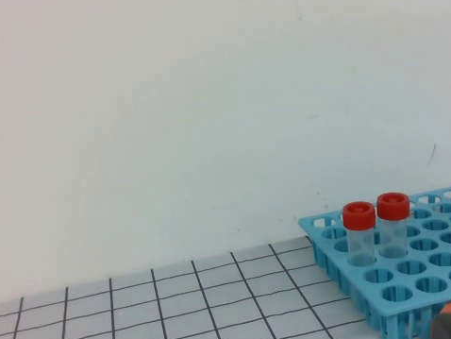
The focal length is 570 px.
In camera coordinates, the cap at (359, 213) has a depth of 51.6 cm.
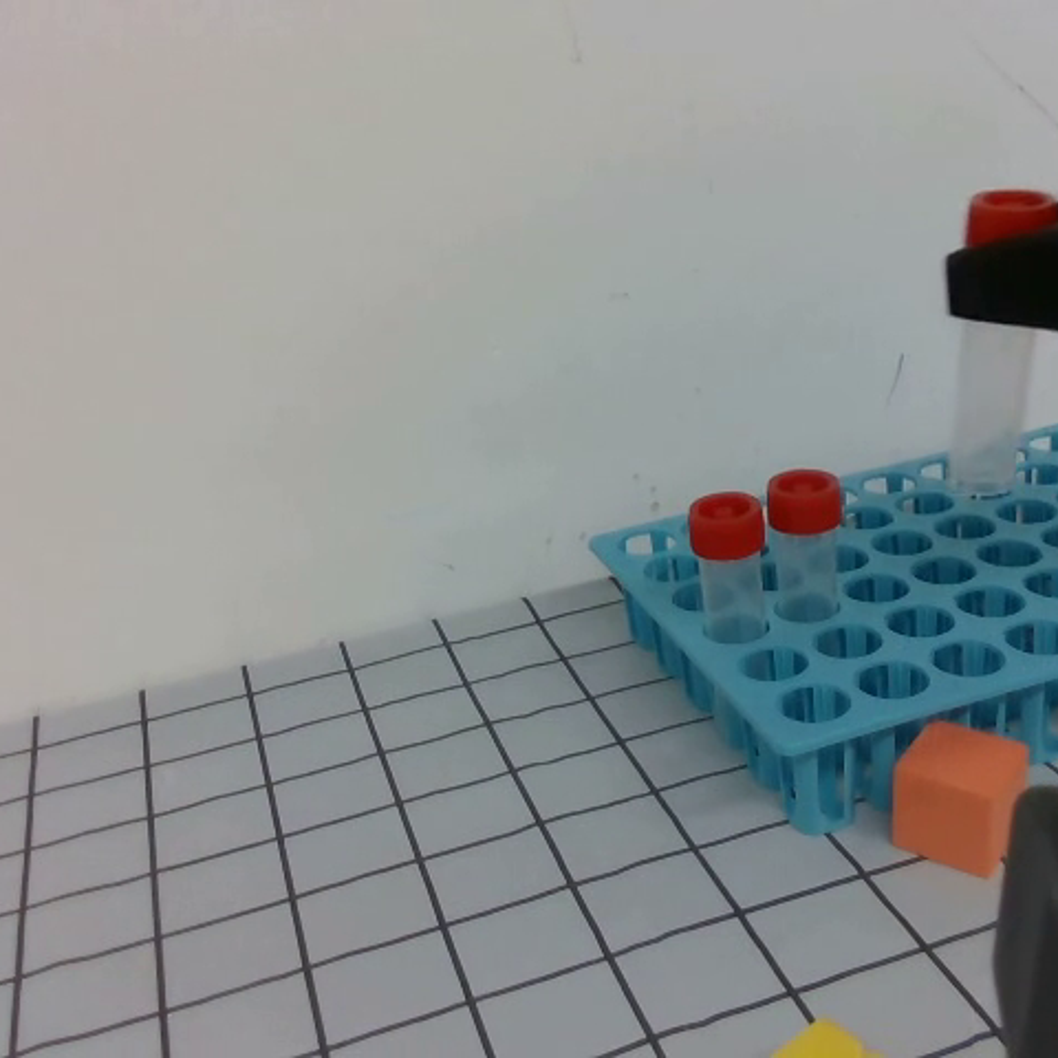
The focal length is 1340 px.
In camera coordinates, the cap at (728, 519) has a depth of 51.4 cm.
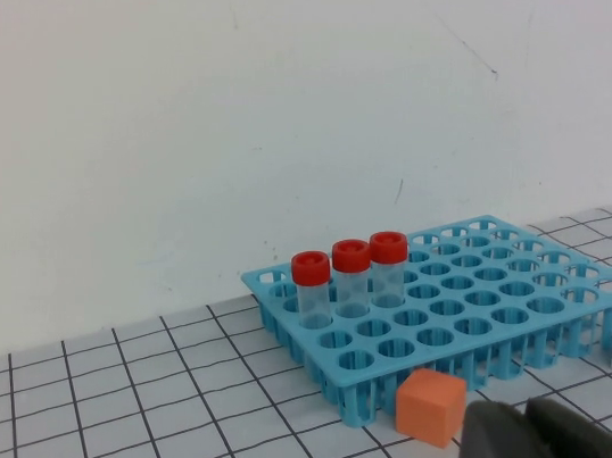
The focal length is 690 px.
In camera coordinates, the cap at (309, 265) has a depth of 51.2 cm.
